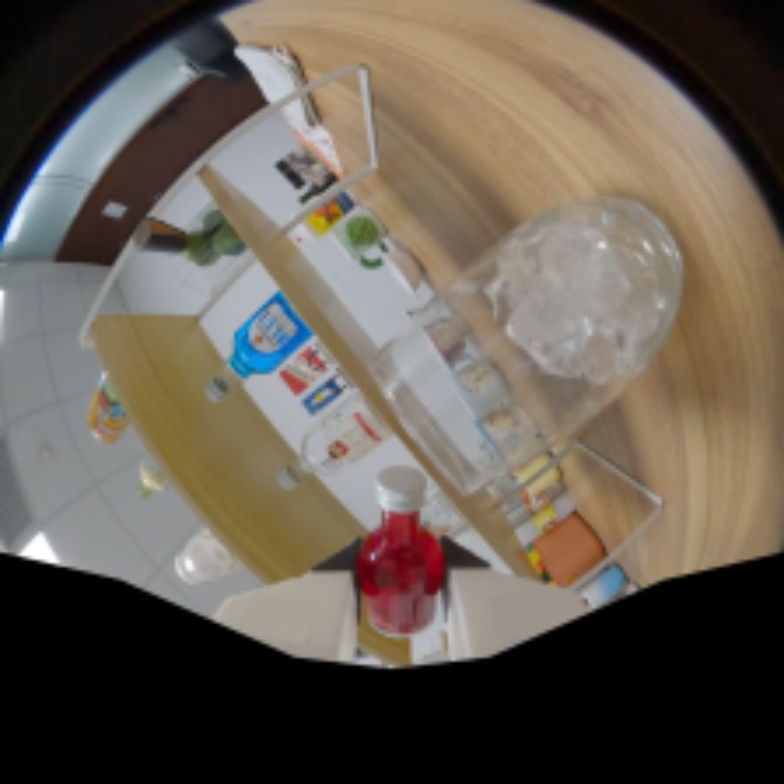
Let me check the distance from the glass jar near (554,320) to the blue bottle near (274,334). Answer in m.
Estimated: 0.159 m.
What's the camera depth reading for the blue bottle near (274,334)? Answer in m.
Approximately 0.179 m.
